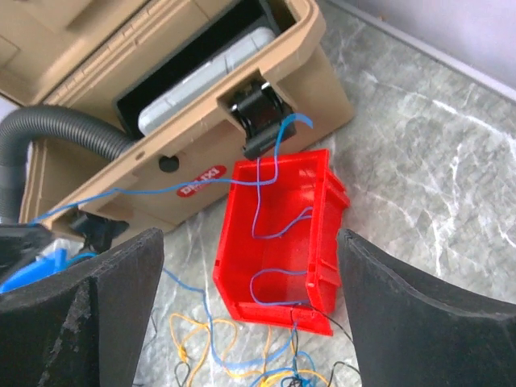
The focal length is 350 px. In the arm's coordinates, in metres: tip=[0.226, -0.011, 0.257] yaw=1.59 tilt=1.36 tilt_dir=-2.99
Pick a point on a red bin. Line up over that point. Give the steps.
Red bin: pixel (298, 251)
Going straight down, the gripper lands at: (393, 306)
Error right in the image: about -0.099 m
Error up in the image: about 0.070 m
Image right, in the arm's axes = (cos(yaw), sin(yaw)) = (cos(1.59), sin(1.59)) = (-0.019, 1.000)
Image up, in the arm's axes = (-sin(yaw), cos(yaw)) = (-1.000, -0.019)
Move = error right * image right + error up * image up = -0.099 * (-0.019, 1.000) + 0.070 * (-1.000, -0.019) = (-0.068, -0.100) m
Target = tip + move = (0.226, -0.011) + (-0.068, -0.100) = (0.158, -0.111) m
Distance to move = sqrt((-0.068)^2 + (-0.100)^2) = 0.121 m
Lined up already (within 0.02 m)? 0.121 >= 0.02, so no
